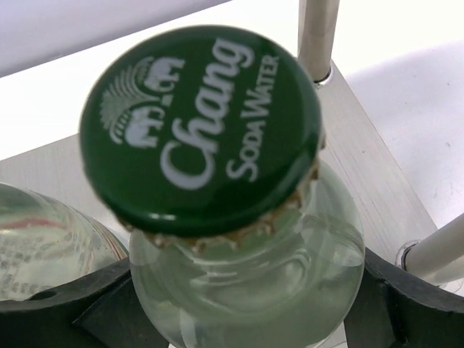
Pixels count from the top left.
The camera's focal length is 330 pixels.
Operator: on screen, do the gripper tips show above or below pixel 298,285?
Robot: Above
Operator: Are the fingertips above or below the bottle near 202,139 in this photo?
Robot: Below
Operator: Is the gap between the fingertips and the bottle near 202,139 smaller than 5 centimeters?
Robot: Nope
